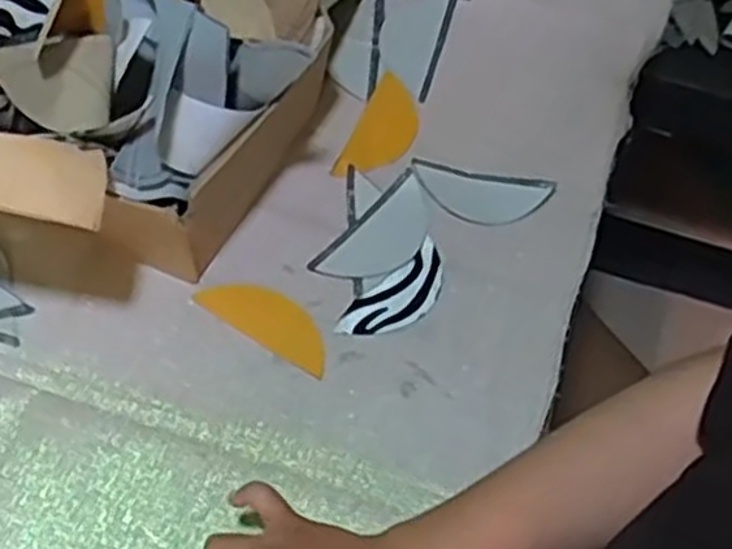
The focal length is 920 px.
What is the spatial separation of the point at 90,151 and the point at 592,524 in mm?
332

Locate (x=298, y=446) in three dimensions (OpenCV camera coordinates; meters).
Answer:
(-0.044, 0.112, 0.598)

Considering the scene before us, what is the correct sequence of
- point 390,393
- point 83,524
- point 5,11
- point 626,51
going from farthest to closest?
point 626,51 > point 390,393 > point 83,524 > point 5,11

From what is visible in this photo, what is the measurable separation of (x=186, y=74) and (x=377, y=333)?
0.22 metres

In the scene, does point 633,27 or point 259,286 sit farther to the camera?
point 633,27

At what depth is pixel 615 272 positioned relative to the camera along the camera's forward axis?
1.56 meters

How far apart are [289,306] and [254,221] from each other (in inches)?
2.98

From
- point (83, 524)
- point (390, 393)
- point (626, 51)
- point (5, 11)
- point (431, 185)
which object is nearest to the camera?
point (5, 11)

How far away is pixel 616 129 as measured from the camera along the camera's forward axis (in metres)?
0.75

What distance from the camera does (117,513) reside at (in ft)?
1.86

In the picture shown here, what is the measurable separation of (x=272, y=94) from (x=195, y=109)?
5.4 cm

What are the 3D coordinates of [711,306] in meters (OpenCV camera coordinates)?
(0.553, 0.051, 1.510)

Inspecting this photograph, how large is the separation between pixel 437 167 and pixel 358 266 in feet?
0.35

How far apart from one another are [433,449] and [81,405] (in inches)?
9.24

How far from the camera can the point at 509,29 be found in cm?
77.3

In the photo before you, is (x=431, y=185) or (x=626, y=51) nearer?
(x=431, y=185)

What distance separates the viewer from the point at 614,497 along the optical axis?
1.412 feet

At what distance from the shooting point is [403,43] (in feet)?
2.47

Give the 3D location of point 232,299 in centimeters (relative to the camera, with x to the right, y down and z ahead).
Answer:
(-9.4, 1.8, 63.9)

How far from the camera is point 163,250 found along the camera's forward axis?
644 mm

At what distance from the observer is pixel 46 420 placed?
0.59 metres

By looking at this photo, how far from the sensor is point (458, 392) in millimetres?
625

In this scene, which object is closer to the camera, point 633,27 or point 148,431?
point 148,431
